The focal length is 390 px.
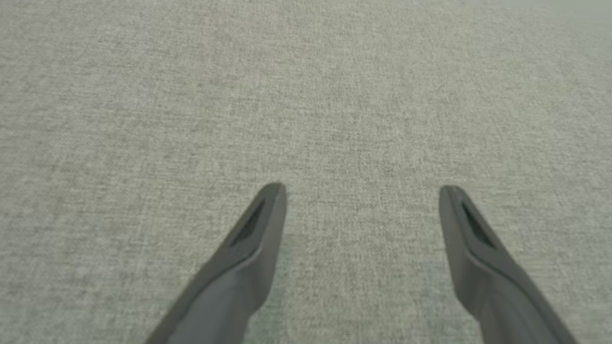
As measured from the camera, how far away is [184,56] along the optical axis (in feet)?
0.569

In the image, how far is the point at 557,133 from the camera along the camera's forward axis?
164mm

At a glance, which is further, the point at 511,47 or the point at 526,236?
the point at 511,47

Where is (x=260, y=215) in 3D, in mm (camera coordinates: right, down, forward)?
(-11, 10, 93)

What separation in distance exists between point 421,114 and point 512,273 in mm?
103

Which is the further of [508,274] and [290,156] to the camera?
[290,156]

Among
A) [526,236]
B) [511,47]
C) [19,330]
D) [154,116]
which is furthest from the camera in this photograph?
[511,47]

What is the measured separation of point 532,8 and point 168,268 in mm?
314

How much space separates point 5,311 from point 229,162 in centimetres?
7.1

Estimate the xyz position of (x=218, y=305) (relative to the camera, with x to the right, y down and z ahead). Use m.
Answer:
(-0.016, 0.025, 0.073)

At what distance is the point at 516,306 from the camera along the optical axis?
2.52 inches

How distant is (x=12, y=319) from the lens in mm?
99

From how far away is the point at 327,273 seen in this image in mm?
112

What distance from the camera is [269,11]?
0.691 ft

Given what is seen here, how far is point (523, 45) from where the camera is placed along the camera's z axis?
0.731 ft

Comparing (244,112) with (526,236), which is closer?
(526,236)

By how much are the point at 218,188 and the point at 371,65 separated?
10.1cm

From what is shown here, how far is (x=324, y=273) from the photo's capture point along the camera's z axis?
112 mm

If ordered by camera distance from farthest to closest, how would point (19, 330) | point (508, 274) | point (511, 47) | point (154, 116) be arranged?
point (511, 47)
point (154, 116)
point (19, 330)
point (508, 274)

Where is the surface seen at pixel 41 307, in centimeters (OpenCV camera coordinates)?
(-6.6, 3.4, 10.1)

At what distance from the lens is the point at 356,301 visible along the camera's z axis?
107mm

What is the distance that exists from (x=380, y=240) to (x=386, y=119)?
0.059 m

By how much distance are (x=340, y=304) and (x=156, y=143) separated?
8.4 centimetres
